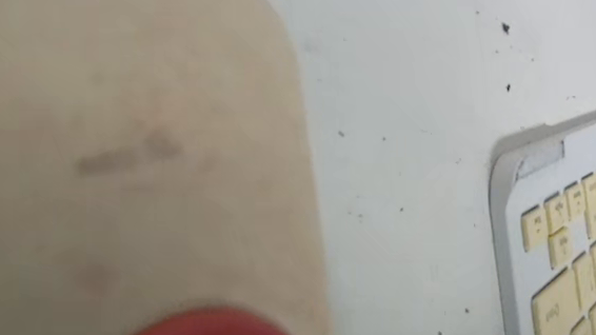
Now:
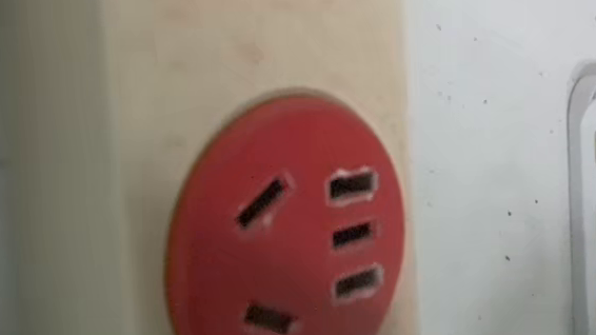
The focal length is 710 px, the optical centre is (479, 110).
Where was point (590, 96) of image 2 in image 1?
[512, 178]
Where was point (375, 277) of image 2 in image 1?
out of view
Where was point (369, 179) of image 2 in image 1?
out of view
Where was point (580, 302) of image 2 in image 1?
out of view
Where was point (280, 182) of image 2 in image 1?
out of view
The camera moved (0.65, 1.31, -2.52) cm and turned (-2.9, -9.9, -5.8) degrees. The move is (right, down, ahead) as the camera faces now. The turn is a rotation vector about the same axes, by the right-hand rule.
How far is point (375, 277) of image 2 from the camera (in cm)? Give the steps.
Same point in image 1: out of view, so can't triangulate
Estimated depth ≈ 10.3 cm
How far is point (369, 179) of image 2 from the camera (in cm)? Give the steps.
Same point in image 1: out of view, so can't triangulate
Estimated depth ≈ 10.1 cm
